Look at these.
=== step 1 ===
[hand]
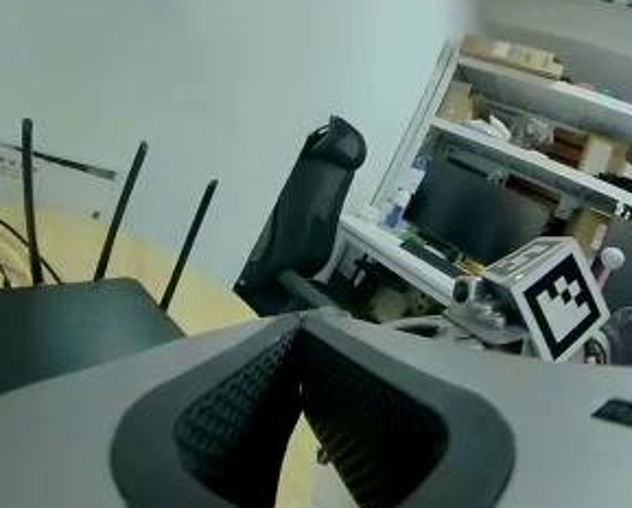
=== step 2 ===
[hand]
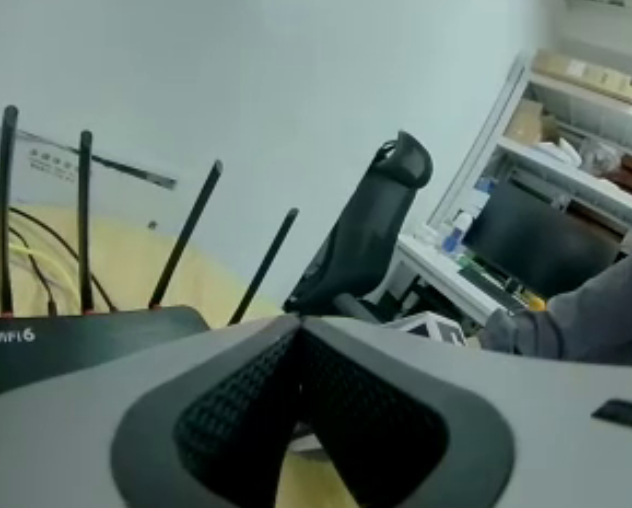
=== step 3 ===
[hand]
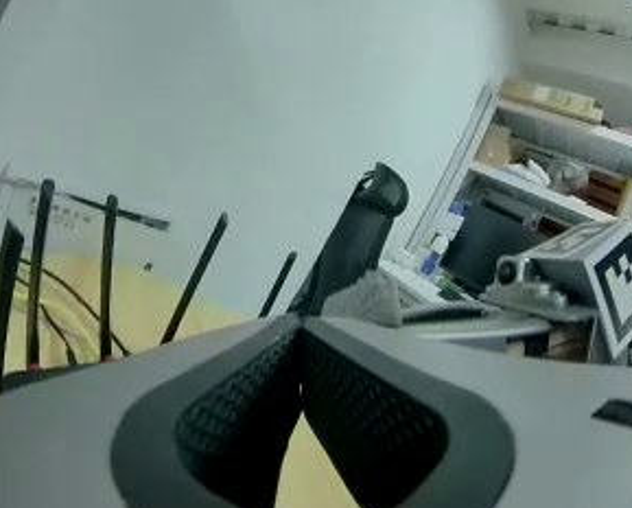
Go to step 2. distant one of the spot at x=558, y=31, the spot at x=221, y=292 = The spot at x=558, y=31.
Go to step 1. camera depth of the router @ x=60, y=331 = 292 mm.
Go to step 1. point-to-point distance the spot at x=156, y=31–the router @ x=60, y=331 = 528 mm.
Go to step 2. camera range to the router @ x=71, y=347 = 263 mm.
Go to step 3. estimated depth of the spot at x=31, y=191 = 427 mm.
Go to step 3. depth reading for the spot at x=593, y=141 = 1558 mm.
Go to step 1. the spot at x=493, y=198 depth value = 1521 mm.
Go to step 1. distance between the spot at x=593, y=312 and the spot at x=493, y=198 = 1524 mm.
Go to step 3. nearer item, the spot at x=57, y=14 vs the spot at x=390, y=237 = The spot at x=57, y=14.
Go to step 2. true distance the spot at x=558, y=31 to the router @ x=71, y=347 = 3158 mm.
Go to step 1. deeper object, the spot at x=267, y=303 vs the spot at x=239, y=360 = The spot at x=267, y=303.
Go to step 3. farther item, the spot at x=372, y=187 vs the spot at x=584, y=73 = The spot at x=584, y=73.
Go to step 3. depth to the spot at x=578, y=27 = 1843 mm.
